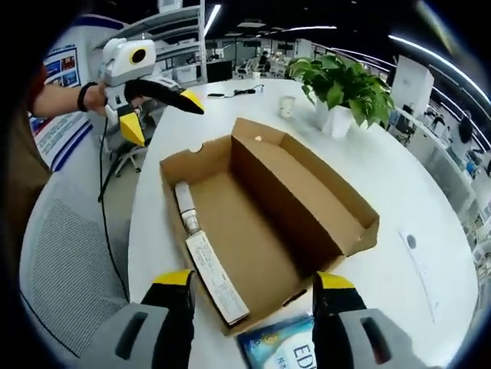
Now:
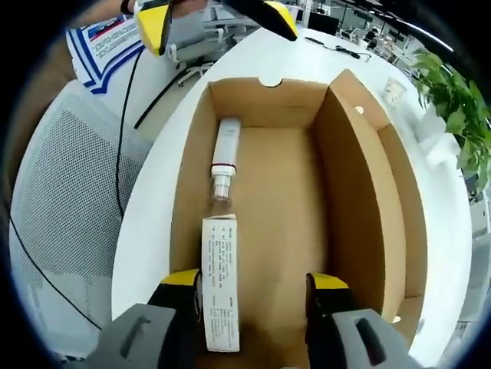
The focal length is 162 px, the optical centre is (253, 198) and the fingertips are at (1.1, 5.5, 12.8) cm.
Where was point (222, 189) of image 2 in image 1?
[193, 224]
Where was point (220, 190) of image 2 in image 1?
[192, 225]
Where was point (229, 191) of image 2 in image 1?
[198, 224]
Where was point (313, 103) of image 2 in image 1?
[226, 150]
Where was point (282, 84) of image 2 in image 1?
[203, 147]
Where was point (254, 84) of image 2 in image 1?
[187, 154]
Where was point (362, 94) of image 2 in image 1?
[256, 127]
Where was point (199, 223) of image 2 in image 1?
[185, 243]
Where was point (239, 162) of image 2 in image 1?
[196, 206]
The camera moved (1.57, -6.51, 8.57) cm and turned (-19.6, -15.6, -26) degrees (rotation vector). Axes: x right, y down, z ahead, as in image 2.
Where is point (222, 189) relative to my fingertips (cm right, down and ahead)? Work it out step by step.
Match in image 1: (193, 224)
Lens distortion: small
Corrected for the turn = (193, 224) rotated by (19.6, 15.6, 26) degrees = (245, 151)
Shift in y = 151 - 189 = -38 px
Pixels from centre = 151 - 198 = -47 px
Depth = (focal length * move down - pixels from centre * move ahead) / shift = (162 * (-6.51) - (-47) * 8.57) / (-38) = (-1054.62 - (-402.79)) / (-38) = -651.83 / (-38) = 17.2 cm
Right of the camera = (x - centre x) * depth / focal length = (222 - 253) * 17.2 / 162 = -3.3 cm
Down from the camera = (y - centre y) * depth / focal length = (189 - 198) * 17.2 / 162 = -1.0 cm
From the fingertips = (right, down, depth) - fingertips = (-3.3, -1.0, 17.2) - (1.1, 5.5, 12.8) = (-4.4, -6.5, 4.4) cm
Between the fingers? no
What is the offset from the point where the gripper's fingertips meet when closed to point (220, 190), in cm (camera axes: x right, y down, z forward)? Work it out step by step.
Match in image 1: (192, 225)
Lens distortion: small
Corrected for the turn = (192, 225) rotated by (19.6, 15.6, 26) degrees = (244, 152)
Shift in y = 152 - 190 = -38 px
Pixels from centre = 152 - 198 = -46 px
Depth = (focal length * move down - pixels from centre * move ahead) / shift = (162 * (-6.51) - (-46) * 8.57) / (-38) = (-1054.62 - (-394.22)) / (-38) = -660.4 / (-38) = 17.4 cm
Right of the camera = (x - centre x) * depth / focal length = (220 - 253) * 17.4 / 162 = -3.5 cm
Down from the camera = (y - centre y) * depth / focal length = (190 - 198) * 17.4 / 162 = -0.9 cm
From the fingertips = (right, down, depth) - fingertips = (-3.5, -0.9, 17.4) - (1.1, 5.5, 12.8) = (-4.6, -6.4, 4.6) cm
Between the fingers? no
